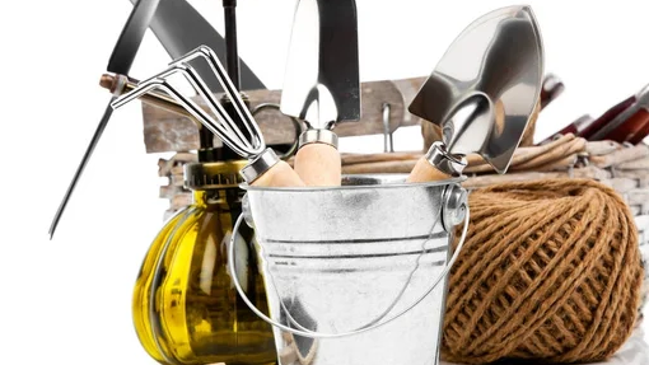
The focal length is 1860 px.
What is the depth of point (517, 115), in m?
0.975
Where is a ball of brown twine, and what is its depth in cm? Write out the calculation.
Position in the image: (544, 276)
Edges: (444, 358), (628, 207)
Span in pixels = sqrt((628 - 444)^2 + (358 - 207)^2) = 238 px
Physical span: about 13.2 cm
Distance from the camera = focal length * physical span / span in pixels = 1860 * 13.2 / 238 = 103.2 cm
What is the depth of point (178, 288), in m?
1.087
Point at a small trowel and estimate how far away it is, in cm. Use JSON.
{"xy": [323, 73], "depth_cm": 102.7}
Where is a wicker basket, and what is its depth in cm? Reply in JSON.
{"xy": [526, 165], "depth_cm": 118.4}
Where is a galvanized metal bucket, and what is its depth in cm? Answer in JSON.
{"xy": [356, 282], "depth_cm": 95.0}
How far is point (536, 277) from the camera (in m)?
1.022
